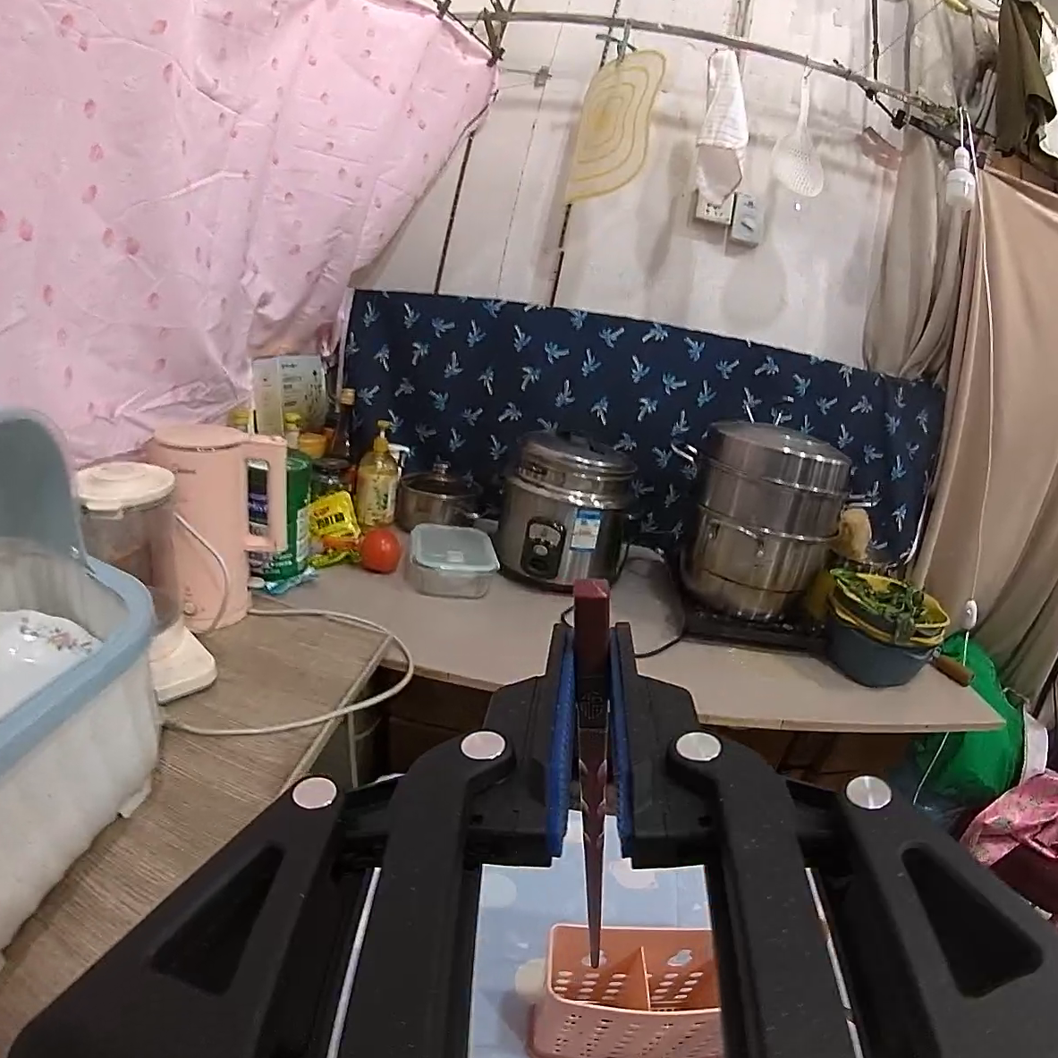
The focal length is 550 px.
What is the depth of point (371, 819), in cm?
6.2
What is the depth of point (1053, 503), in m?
1.030
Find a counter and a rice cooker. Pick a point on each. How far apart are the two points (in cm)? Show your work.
Counter: pixel (492, 639), depth ≈ 79.3 cm
Rice cooker: pixel (562, 513), depth ≈ 94.9 cm
Gap in the image plane ≈ 20.8 cm
Depth gap = 94.9 − 79.3 = 15.6 cm
Total distance = √(gap in the image plane² + depth gap²) = √(20.8² + 15.6²) = 26.0 cm
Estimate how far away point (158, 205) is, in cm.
45.4
